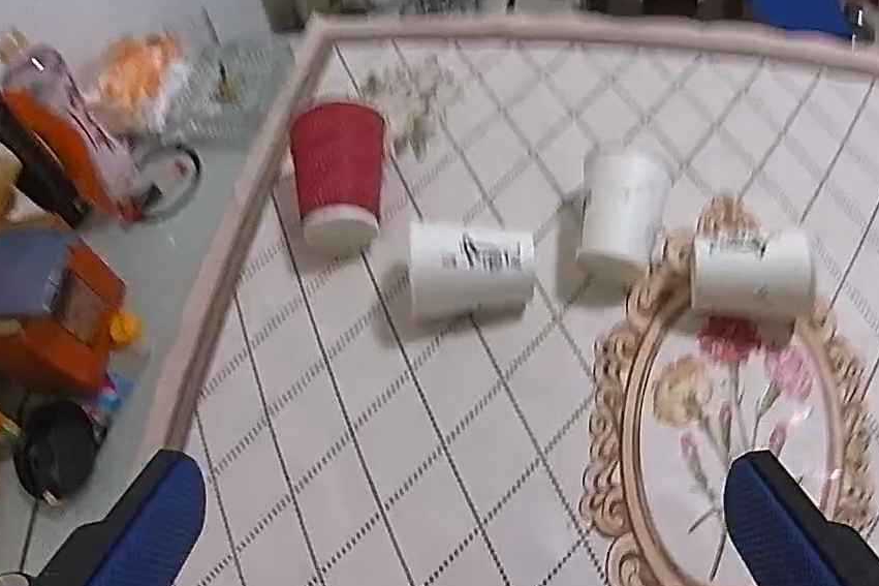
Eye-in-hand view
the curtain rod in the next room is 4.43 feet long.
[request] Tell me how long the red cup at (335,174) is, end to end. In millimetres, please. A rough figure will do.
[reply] ~131 mm
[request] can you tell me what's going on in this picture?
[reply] a few cups are lying or standing upside down on a patterned tabletop in front of a gripper, with assorted clutter off to the left.
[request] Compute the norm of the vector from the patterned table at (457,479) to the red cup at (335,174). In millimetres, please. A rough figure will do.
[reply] ~250 mm
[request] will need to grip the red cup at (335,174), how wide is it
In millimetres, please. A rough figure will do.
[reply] ~74 mm
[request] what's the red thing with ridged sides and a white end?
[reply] it's a cup turned upside down.
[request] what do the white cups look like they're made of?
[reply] probably paper
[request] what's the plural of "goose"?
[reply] geese
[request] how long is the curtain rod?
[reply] the curtain rod is 4.43 feet long.
